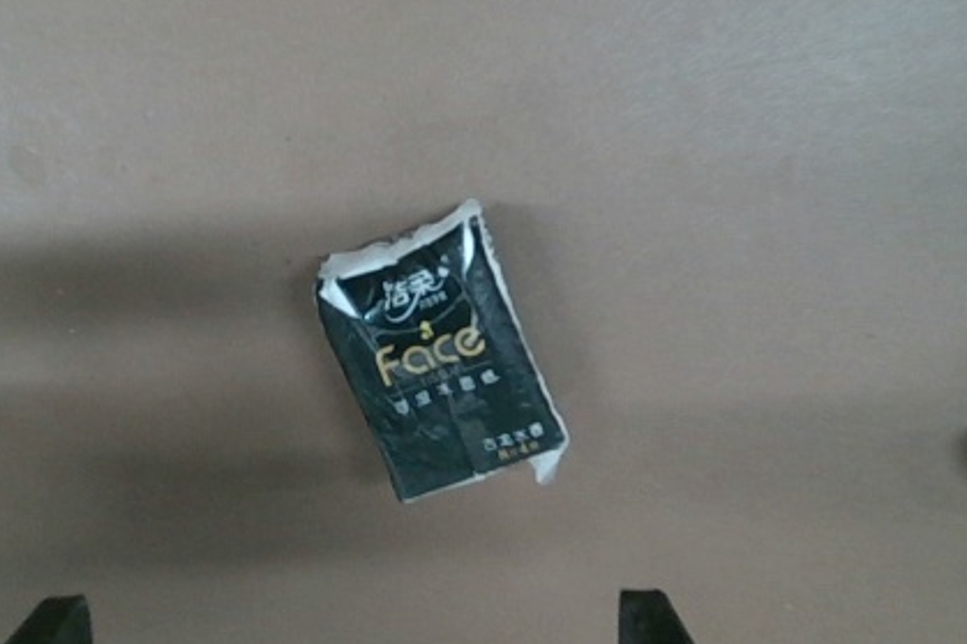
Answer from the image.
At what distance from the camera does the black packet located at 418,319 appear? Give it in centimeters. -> about 24.7 centimeters
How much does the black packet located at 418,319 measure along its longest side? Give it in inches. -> about 2.9 inches
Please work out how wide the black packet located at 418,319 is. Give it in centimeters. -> about 4.9 centimeters
